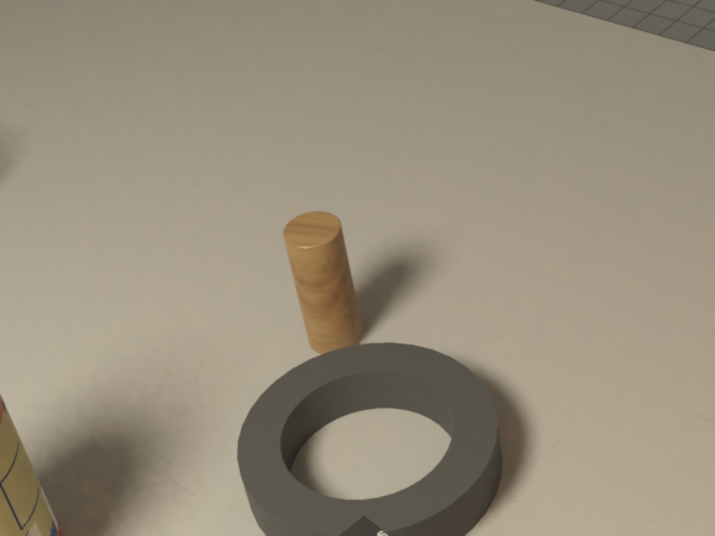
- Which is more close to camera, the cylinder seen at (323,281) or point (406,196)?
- The cylinder seen at (323,281).
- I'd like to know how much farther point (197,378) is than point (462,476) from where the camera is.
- Approx. 0.107 m.
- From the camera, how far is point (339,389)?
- Approx. 0.644 m.
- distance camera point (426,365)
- Approx. 0.637 m.
